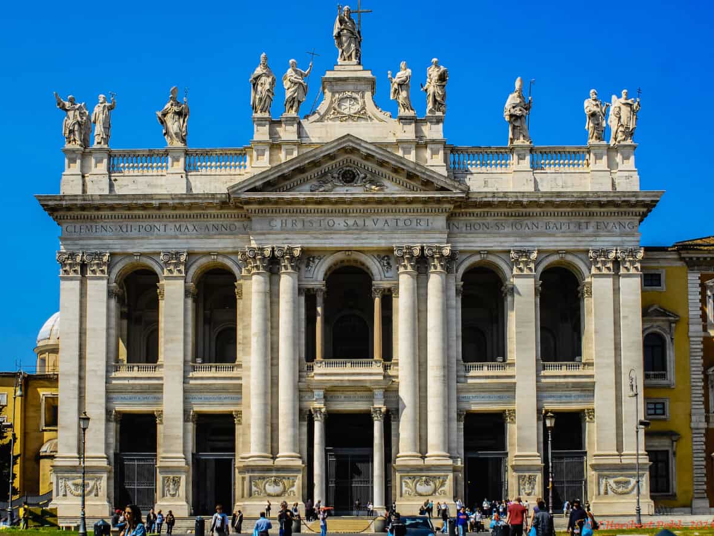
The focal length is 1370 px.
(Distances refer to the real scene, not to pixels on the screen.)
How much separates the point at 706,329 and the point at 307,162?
23.7 m

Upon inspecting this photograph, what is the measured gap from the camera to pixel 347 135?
65.5m

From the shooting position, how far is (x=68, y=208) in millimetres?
67137

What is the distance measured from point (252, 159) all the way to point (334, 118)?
14.9 ft

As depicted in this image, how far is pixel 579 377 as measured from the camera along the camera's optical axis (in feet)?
218

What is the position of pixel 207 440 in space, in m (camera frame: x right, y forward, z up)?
(-7.62, 69.94, -8.80)

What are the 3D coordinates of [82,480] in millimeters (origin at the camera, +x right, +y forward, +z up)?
(-11806, 58979, -9130)

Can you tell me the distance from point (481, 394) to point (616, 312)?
7727mm

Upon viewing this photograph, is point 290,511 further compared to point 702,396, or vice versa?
point 702,396

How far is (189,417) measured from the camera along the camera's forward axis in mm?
66320

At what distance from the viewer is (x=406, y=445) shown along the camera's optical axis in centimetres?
6500

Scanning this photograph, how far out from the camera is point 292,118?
67628 mm

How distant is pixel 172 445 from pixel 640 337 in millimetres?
23235

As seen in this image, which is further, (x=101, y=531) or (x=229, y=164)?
(x=229, y=164)

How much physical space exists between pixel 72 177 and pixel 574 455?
28.0m

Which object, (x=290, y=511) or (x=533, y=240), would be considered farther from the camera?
(x=533, y=240)

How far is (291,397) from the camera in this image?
65.3 metres

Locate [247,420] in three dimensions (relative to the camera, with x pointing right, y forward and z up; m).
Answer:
(-5.28, 66.00, -7.35)

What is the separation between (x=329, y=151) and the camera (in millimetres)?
65626

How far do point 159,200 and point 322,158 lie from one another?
823cm

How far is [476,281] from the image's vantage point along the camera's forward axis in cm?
7243
